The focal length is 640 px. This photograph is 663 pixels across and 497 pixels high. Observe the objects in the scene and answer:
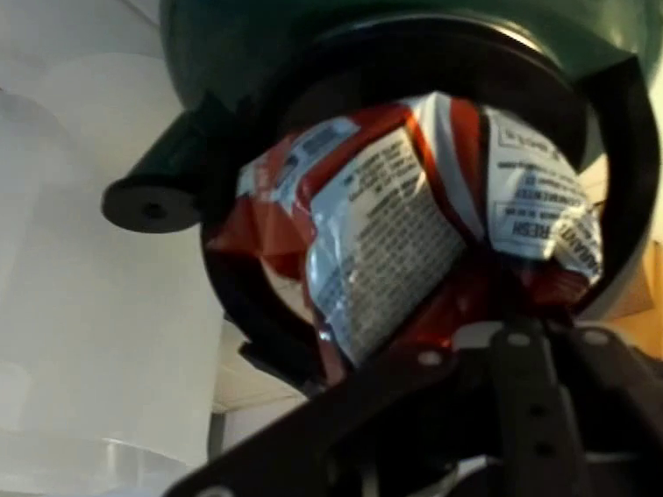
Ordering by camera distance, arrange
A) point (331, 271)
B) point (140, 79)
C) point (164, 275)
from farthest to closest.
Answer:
point (140, 79), point (164, 275), point (331, 271)

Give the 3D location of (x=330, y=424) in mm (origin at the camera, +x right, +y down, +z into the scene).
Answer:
(0, 27, 102)

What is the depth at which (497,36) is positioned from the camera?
0.678 ft

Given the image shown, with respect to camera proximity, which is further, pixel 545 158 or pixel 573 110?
pixel 573 110

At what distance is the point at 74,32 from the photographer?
13.45 inches

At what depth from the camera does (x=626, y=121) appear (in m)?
0.222

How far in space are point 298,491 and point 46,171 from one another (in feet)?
0.762

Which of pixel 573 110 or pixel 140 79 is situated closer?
pixel 573 110

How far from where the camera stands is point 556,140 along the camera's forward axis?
0.764ft

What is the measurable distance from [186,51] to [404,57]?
9.6cm

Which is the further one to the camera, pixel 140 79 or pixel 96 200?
pixel 140 79

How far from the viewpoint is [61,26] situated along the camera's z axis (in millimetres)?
339

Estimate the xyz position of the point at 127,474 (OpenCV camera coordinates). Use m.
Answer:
(-0.094, 0.105, 0.317)

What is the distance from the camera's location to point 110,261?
0.300m

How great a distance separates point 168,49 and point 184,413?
16.1 cm

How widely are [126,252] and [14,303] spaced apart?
0.059 m

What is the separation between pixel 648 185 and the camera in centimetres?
20.9

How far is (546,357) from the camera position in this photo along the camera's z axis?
0.378 feet

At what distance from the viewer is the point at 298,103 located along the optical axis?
0.229m

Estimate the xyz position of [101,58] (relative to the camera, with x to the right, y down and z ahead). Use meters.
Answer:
(-0.120, -0.101, 0.356)

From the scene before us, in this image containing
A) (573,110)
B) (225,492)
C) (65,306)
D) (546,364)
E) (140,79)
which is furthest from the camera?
(140,79)

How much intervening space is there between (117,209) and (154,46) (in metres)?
0.105
